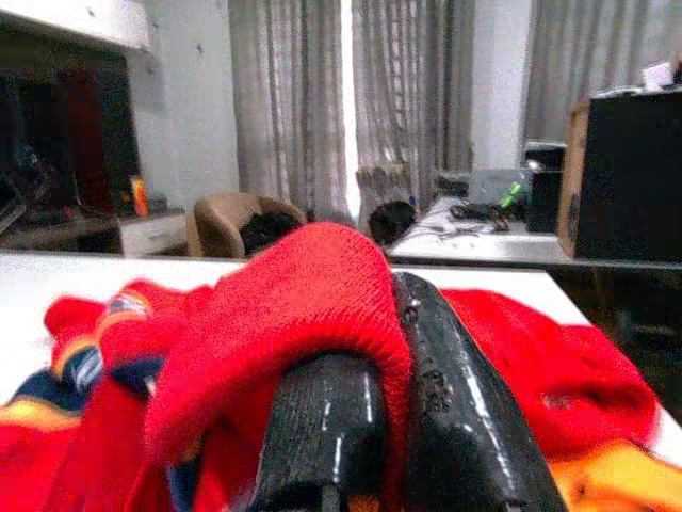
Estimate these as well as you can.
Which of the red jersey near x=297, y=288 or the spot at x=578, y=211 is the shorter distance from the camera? the red jersey near x=297, y=288
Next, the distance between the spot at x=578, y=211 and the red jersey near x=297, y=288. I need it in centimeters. 95.5 centimeters
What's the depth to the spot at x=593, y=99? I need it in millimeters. 845 millimeters
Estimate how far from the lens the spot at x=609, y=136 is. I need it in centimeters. 84.0 centimeters
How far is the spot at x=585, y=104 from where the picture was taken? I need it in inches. 34.9 inches
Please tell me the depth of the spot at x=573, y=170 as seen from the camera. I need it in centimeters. 94.7 centimeters
